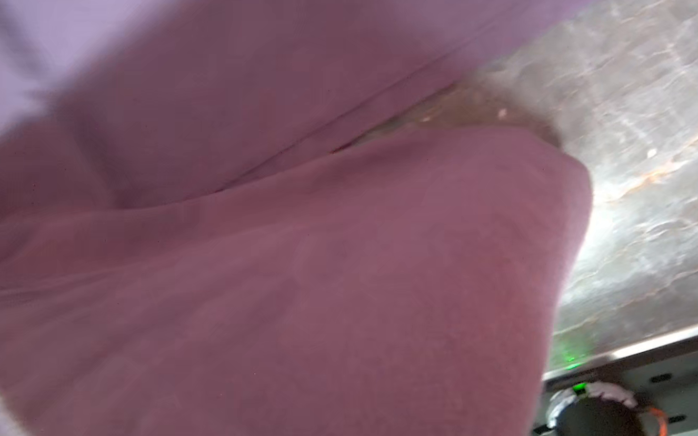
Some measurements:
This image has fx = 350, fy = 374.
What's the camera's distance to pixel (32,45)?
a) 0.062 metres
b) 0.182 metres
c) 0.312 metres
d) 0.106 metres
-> c)
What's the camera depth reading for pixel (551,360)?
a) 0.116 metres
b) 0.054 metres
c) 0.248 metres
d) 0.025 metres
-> c)
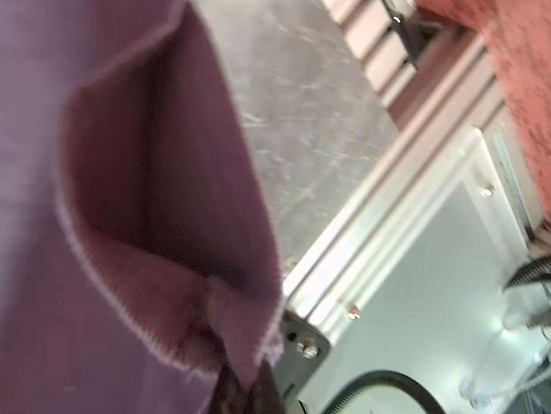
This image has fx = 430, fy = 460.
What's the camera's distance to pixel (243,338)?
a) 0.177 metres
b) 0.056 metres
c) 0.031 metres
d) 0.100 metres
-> d)
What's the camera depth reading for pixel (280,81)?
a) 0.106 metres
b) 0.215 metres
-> b)
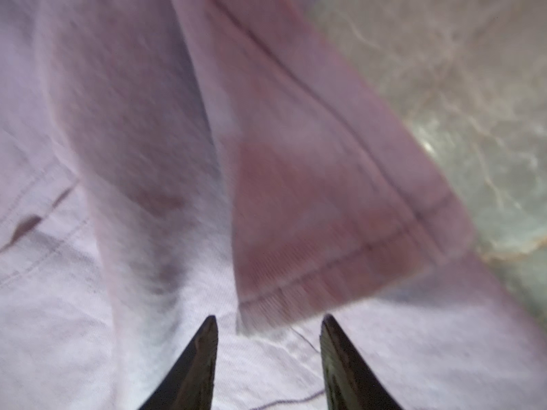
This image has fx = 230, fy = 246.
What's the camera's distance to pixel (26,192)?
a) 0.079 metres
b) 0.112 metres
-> b)
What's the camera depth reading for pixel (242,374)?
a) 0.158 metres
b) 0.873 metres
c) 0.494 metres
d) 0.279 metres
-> a)
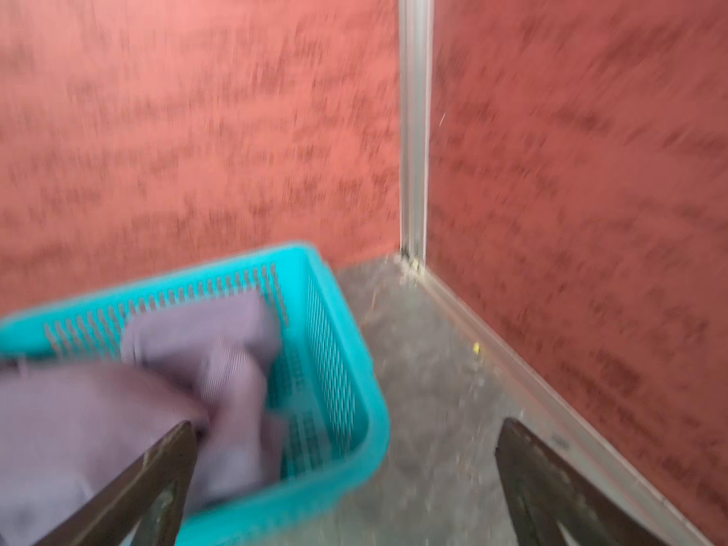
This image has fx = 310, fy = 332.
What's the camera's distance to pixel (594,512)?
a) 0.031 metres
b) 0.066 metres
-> b)
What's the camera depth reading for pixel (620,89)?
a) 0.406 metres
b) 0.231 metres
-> b)
